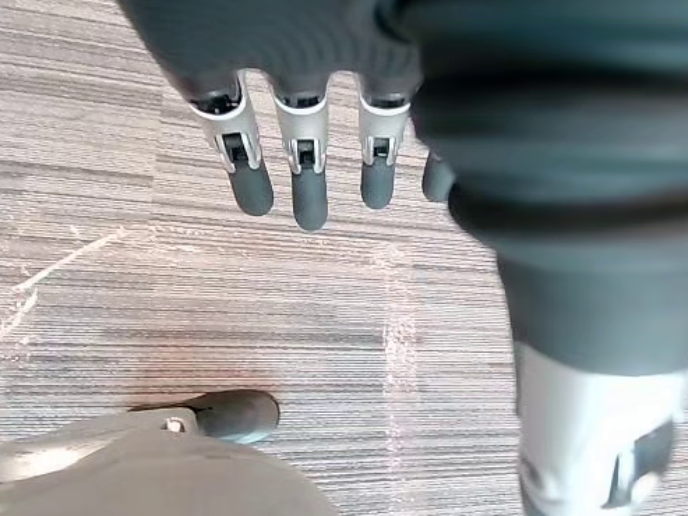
The photo places the spot at pixel (299, 257) at a depth of 22.7 inches.
Of the two, the spot at pixel (38, 16) and the spot at pixel (402, 73), the one nearest the camera is the spot at pixel (402, 73).
The photo places the spot at pixel (261, 296) at a depth of 21.9 inches.
